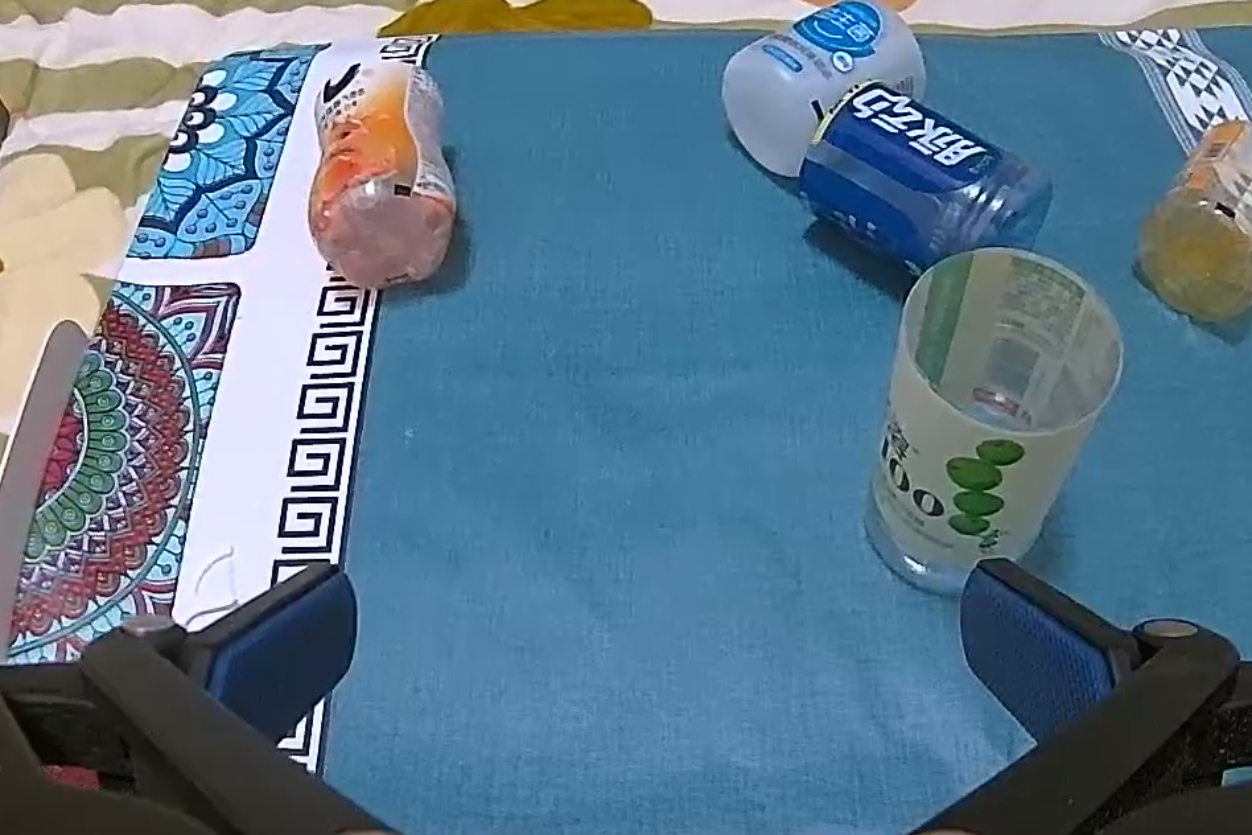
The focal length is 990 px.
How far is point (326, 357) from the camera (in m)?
0.379
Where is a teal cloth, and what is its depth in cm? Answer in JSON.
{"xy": [626, 435], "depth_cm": 35.9}
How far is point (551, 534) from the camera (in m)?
0.336
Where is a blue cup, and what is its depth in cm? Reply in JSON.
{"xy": [922, 179], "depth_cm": 35.3}
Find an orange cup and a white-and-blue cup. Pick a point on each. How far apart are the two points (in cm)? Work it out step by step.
Orange cup: pixel (382, 179), depth ≈ 35.8 cm
White-and-blue cup: pixel (816, 81), depth ≈ 38.9 cm
Difference across the image ≈ 17.4 cm
Depth difference = 38.9 - 35.8 = 3.1 cm
Total distance = √(difference across the image² + depth difference²) = √(17.4² + 3.1²) = 17.7 cm
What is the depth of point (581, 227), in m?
0.418
